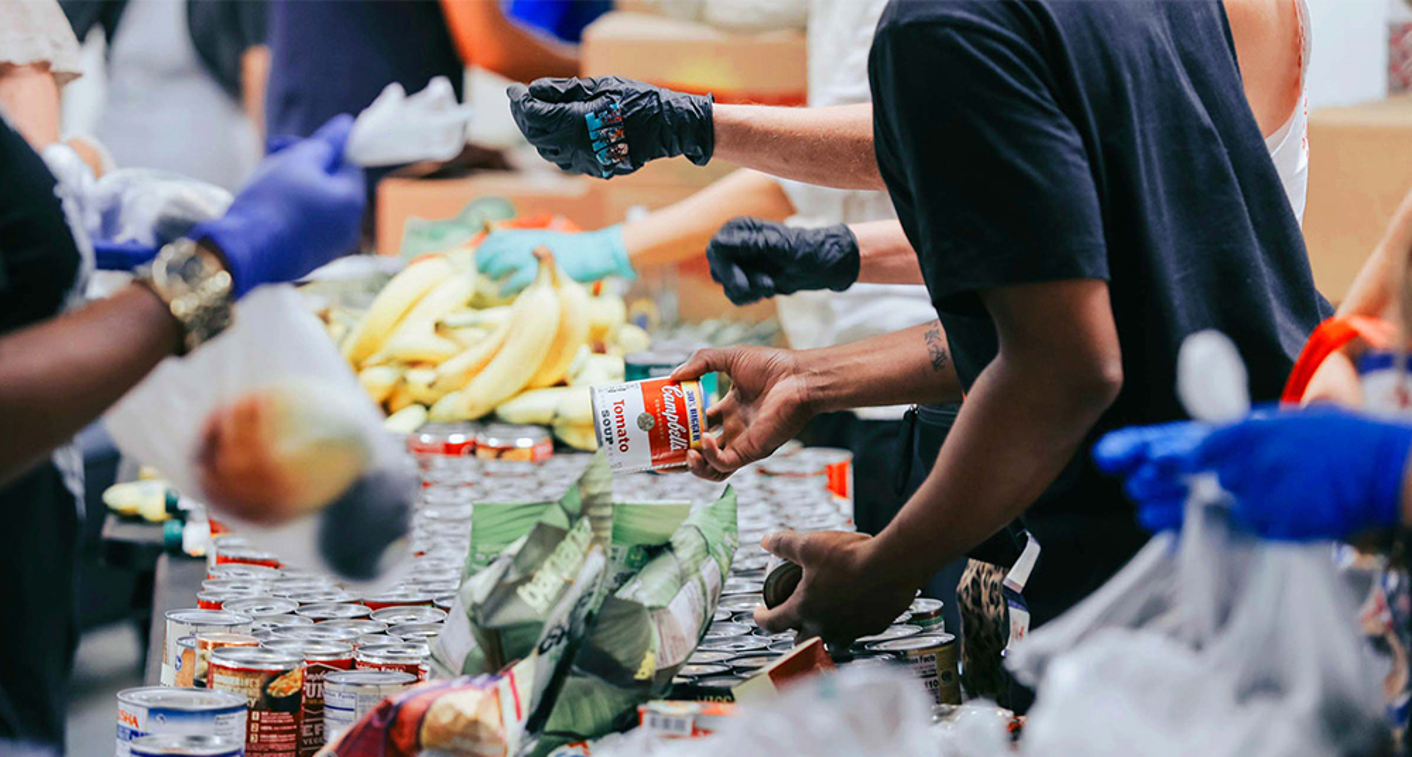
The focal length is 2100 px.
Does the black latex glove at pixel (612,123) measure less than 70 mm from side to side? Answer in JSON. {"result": false}
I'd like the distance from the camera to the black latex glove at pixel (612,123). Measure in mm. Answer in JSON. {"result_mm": 2001}
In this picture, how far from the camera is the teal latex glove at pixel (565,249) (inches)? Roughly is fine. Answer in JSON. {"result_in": 118}
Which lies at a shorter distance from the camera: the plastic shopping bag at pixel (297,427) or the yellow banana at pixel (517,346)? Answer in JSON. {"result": "plastic shopping bag"}
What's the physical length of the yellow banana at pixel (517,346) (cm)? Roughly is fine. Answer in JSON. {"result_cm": 23}
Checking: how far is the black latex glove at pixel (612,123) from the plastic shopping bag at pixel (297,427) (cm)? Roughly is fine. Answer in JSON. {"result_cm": 50}
